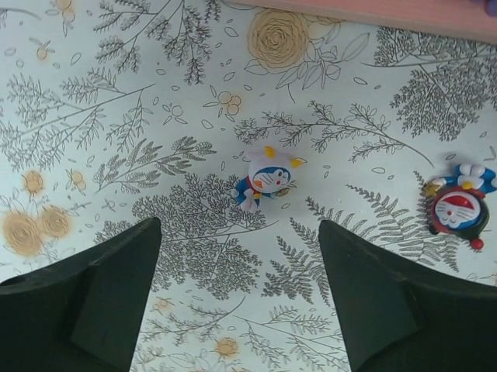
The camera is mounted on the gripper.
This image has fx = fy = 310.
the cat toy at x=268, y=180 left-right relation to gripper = right
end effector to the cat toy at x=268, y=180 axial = 1.7 inches
